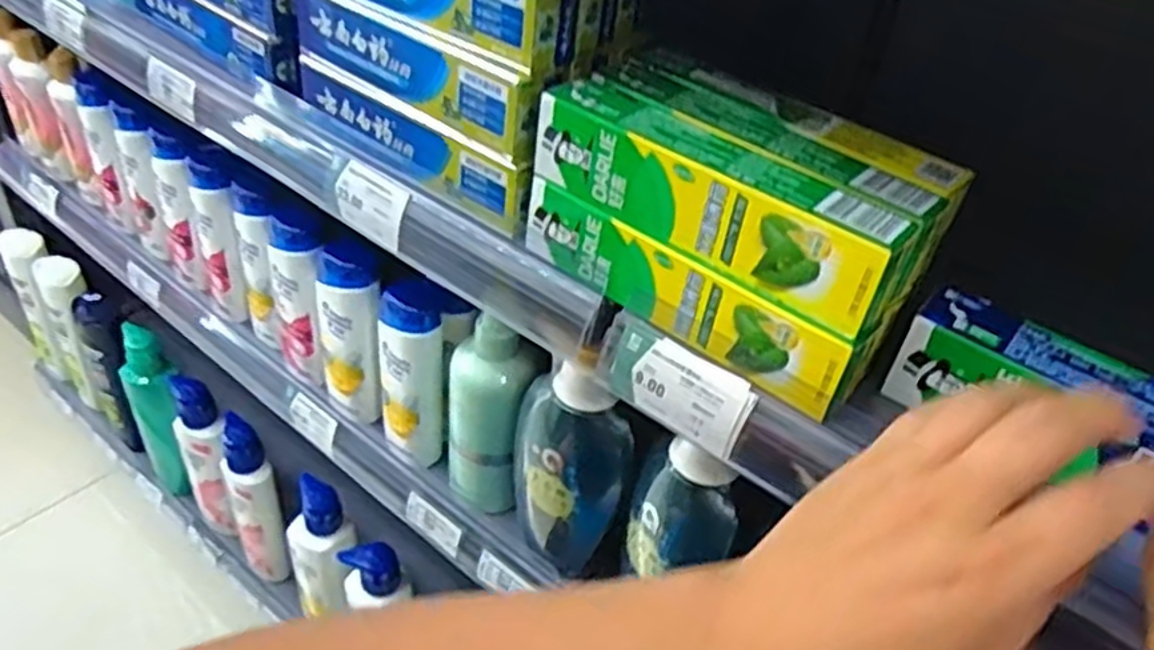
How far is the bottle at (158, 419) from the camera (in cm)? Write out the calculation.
Edges: (128, 320), (184, 495)
Actual size: about 21.1 cm
Size in pixels = sqrt((184 - 128)^2 + (495 - 320)^2) = 184 px
Focal length: about 840 px
Depth = focal length * actual size / size in pixels = 840 * 21.1 / 184 = 96.3 cm
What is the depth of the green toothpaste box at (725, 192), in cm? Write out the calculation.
Edges: (539, 108), (896, 289)
Actual size: about 19.0 cm
Size in pixels = sqrt((896 - 539)^2 + (289 - 108)^2) = 400 px
Depth = focal length * actual size / size in pixels = 840 * 19.0 / 400 = 39.9 cm
